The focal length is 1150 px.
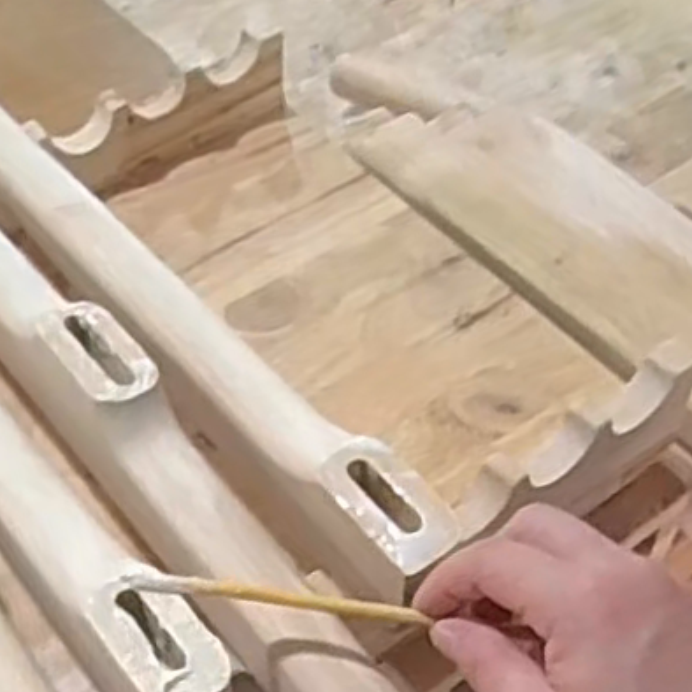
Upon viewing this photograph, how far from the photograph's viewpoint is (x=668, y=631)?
339 millimetres

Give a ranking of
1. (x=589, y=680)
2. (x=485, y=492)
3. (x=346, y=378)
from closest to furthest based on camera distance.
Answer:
(x=589, y=680), (x=485, y=492), (x=346, y=378)

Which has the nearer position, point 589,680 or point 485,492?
point 589,680

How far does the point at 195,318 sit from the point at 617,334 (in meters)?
0.229

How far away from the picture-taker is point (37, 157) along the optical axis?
606 millimetres

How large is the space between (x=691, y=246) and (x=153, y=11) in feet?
1.926

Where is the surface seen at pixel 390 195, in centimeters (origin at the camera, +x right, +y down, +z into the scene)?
(2.6, -8.4, 68.7)

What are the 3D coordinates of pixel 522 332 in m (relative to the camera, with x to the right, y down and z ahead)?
(0.093, -0.005, 0.614)

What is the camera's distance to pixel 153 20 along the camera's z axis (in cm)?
110.6

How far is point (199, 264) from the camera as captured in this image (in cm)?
64.2

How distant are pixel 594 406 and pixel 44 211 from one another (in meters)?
0.278

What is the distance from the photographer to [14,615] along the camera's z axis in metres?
0.498

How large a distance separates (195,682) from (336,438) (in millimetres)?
118

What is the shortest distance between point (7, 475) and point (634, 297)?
0.352 m

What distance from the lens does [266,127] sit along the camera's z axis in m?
0.729

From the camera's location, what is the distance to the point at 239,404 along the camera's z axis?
0.478 m

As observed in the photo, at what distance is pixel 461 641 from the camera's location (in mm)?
377

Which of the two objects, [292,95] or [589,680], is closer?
[589,680]

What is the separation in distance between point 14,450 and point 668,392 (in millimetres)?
293

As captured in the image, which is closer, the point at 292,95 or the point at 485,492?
the point at 485,492

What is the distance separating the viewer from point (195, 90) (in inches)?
27.40

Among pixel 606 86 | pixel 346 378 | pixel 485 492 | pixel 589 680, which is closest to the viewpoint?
pixel 589 680

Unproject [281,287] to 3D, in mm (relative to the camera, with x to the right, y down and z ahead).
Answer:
(-35, -30, 638)
